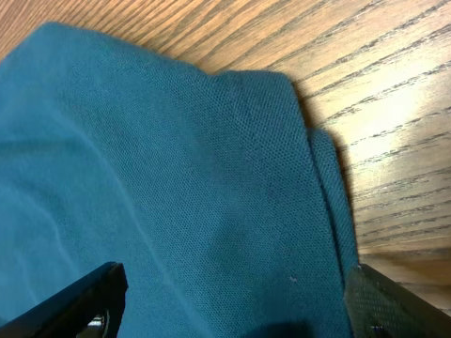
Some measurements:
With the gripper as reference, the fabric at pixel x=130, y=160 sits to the left.
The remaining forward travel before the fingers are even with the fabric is seven centimetres.
